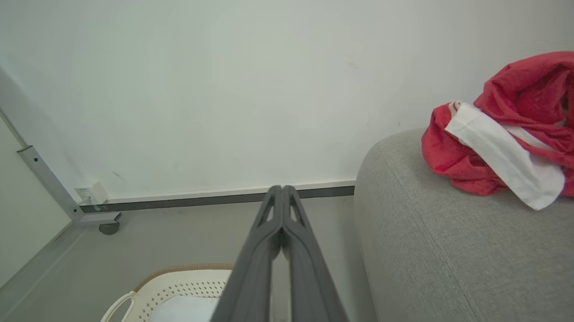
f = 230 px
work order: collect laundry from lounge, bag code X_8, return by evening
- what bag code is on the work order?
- X_8
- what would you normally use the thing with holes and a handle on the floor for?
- holding laundry or other items
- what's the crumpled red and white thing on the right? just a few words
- a piece of fabric or clothing
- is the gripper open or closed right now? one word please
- closed
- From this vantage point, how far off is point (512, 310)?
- 6.3 in
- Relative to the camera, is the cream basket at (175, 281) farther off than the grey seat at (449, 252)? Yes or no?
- yes
